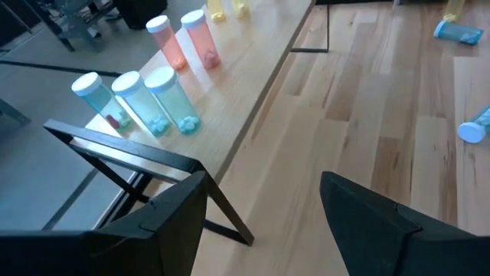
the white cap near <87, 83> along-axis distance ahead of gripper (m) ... 0.14
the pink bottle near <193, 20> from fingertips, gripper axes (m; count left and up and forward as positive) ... [+0.07, +0.08, +0.18]
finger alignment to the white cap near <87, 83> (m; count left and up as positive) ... [+0.16, +0.03]
